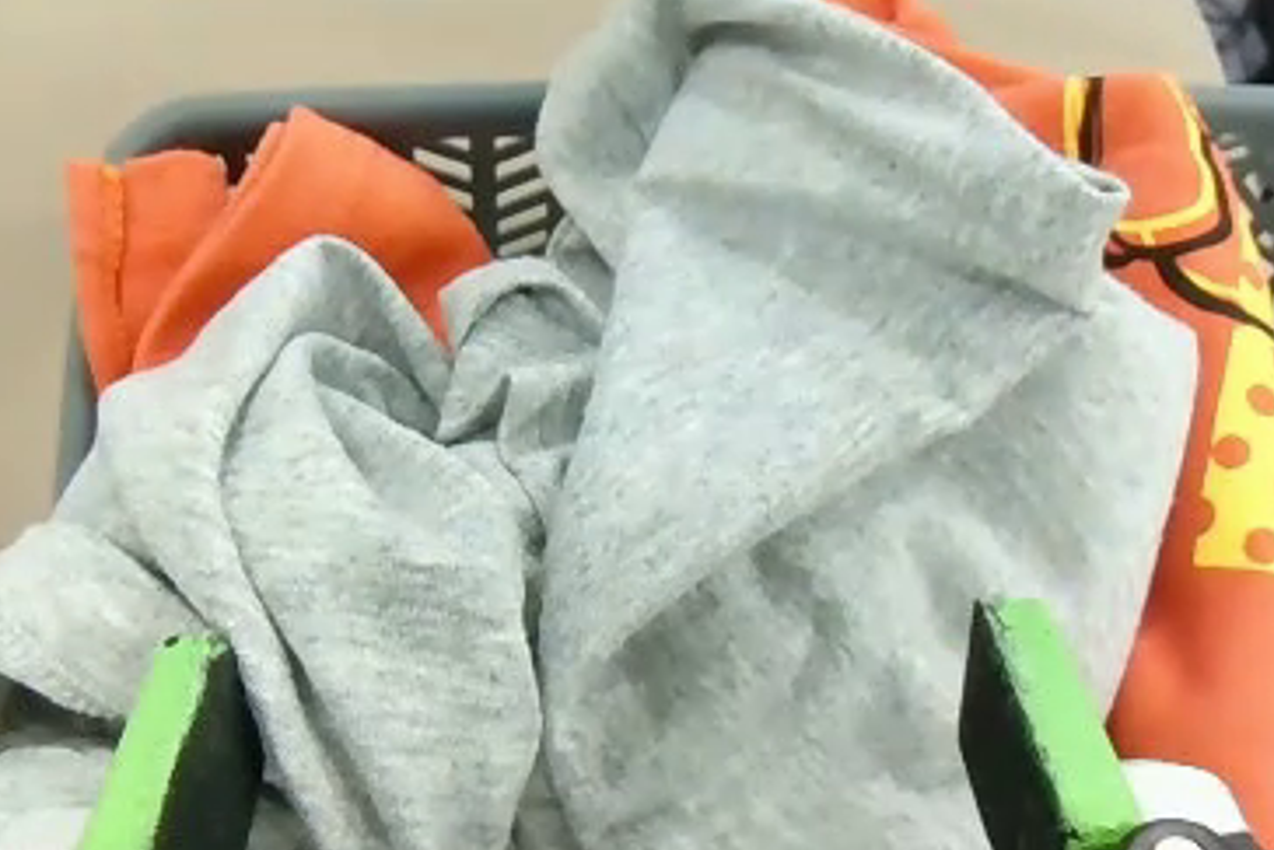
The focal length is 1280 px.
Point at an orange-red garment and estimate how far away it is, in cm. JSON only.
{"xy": [162, 236], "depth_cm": 23.5}
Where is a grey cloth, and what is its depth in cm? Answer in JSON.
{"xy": [593, 589], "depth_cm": 15.8}
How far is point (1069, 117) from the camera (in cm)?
23.3
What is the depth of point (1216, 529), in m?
0.185
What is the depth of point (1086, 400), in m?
0.183
